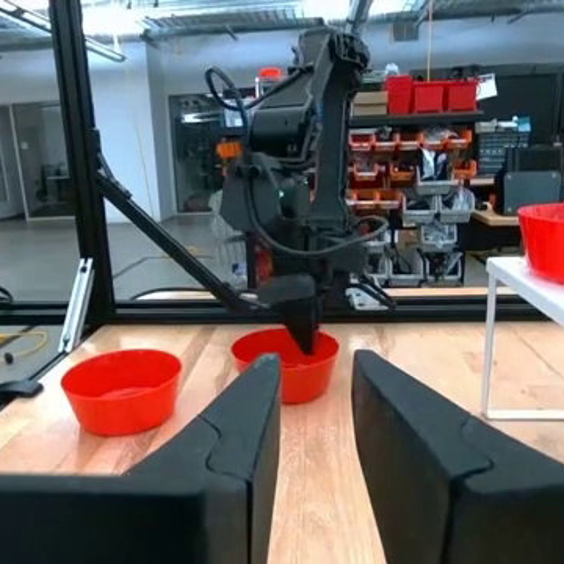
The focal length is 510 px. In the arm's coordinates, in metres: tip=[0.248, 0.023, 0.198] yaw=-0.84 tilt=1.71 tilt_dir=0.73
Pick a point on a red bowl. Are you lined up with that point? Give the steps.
Red bowl: at (140, 398)
Where the gripper would land if it went straight down: below the picture
Offset right in the picture ≈ -0.131 m
Offset up in the picture ≈ 0.330 m
Picture right, in the arm's axes = (cos(yaw), sin(yaw)) = (cos(-0.84), sin(-0.84)) = (0.667, -0.745)
Picture up, in the arm's axes = (-sin(yaw), cos(yaw)) = (0.745, 0.667)
Move = offset right × picture right + offset up × picture up = -0.131 × (0.667, -0.745) + 0.330 × (0.745, 0.667) = (0.158, 0.318) m
Target = tip + move = (0.248, 0.023) + (0.158, 0.318) = (0.406, 0.341) m
Length of the move = √(0.158² + 0.318²) = 0.355 m
Lined up (within 0.02 m)? 0.355 ≥ 0.02, so no
